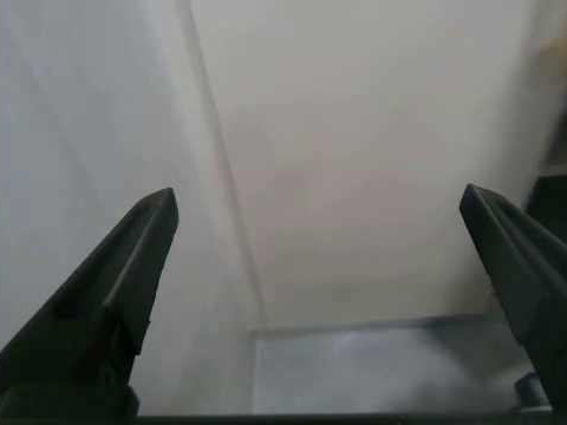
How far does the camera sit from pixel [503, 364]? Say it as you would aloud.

seventy centimetres

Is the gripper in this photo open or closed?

It is open.

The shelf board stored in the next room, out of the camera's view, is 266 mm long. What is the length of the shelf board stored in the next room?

The shelf board is 266 mm long.

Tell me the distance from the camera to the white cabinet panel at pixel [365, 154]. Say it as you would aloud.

forty-seven centimetres

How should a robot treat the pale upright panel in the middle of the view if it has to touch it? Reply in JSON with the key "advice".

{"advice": "Approach slowly and touch it lightly, so the surface isn't scratched or struck."}

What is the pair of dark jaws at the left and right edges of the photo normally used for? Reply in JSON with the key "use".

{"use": "gripping and holding objects"}

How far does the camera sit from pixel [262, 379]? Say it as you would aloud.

seventy-one centimetres

